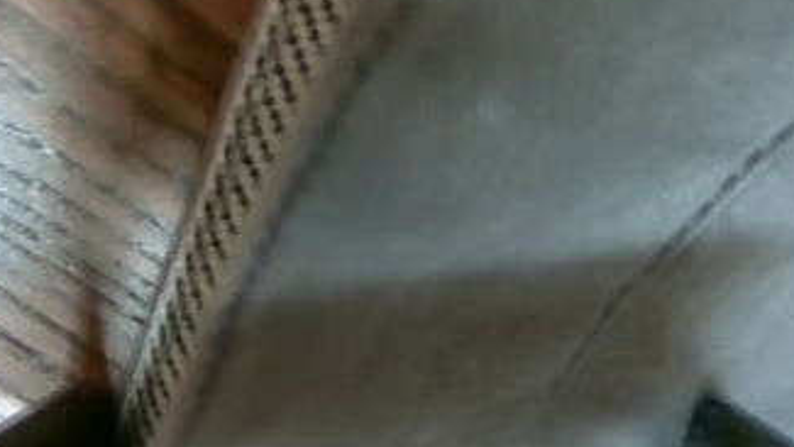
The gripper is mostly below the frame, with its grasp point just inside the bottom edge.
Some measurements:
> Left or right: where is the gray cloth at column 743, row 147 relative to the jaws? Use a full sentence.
In this image, the gray cloth at column 743, row 147 sits on the gripper's right.
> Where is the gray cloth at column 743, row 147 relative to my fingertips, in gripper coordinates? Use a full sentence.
Measured from the fingertips in gripper coordinates, the gray cloth at column 743, row 147 lies 0.041 m right, 0.032 m up and 0.012 m forward.
